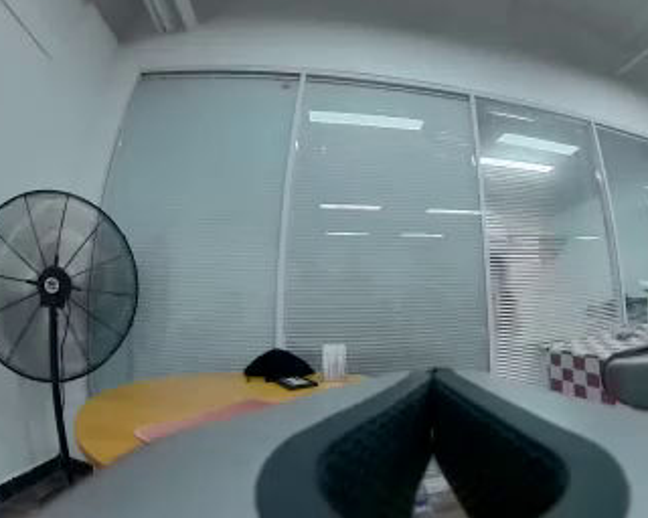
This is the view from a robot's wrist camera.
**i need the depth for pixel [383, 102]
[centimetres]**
About 166.9 cm

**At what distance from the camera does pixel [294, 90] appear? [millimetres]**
About 1695 mm

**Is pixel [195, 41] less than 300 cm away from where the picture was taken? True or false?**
True

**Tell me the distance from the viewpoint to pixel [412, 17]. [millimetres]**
About 1760 mm

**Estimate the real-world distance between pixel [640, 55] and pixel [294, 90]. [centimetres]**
About 296.2 cm

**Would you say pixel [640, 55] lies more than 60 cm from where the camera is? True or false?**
True

